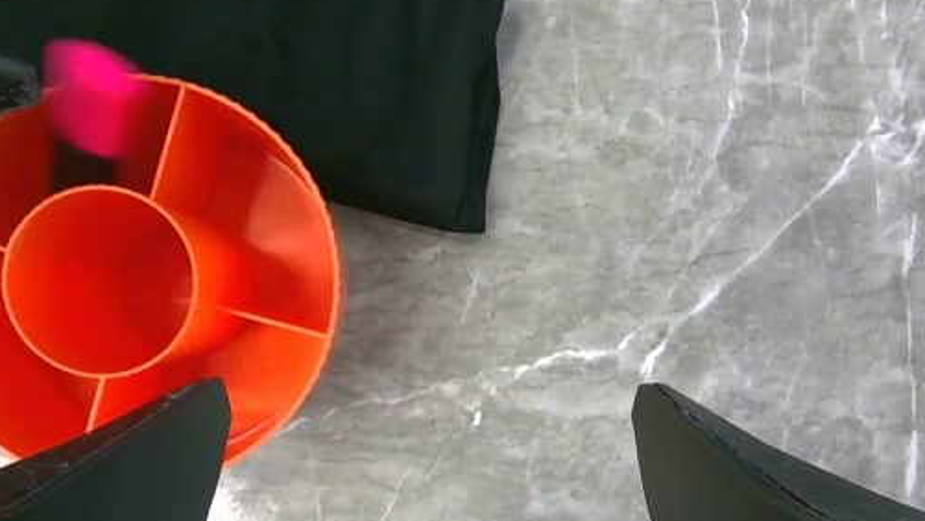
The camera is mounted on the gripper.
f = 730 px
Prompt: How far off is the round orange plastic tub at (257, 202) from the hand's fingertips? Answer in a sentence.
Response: The fingertips are 21.1 centimetres from the round orange plastic tub at (257, 202).

